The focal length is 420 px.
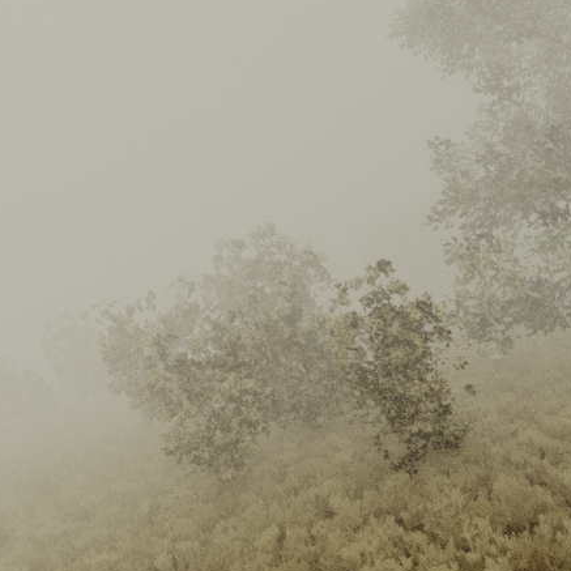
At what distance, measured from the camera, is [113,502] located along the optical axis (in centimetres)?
1036

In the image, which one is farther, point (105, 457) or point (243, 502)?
point (105, 457)

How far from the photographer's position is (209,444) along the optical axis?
10.5 metres

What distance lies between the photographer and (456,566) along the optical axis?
5.30 metres

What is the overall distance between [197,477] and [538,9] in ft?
54.9

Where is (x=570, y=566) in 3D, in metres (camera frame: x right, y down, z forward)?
(3.69, 3.67, 5.34)

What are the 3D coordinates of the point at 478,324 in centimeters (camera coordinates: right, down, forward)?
(600, 127, 1304)

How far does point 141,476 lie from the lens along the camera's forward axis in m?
11.6

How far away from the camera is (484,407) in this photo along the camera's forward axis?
1088 centimetres

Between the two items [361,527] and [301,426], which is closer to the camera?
[361,527]

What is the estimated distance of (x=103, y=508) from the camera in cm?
1010

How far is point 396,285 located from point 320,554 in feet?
16.0

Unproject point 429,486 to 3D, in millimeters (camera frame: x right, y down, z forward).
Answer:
(2718, 3853, 7849)

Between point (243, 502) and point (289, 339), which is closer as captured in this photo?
point (243, 502)

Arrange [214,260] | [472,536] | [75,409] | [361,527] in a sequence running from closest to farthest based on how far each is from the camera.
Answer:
[472,536] < [361,527] < [214,260] < [75,409]

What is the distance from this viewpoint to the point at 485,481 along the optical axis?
26.5ft

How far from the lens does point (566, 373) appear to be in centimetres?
1301

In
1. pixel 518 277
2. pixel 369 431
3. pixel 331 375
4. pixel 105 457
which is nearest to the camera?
pixel 518 277

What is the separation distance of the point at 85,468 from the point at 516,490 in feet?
43.3

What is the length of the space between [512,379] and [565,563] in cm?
950

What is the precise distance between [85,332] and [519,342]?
2802cm
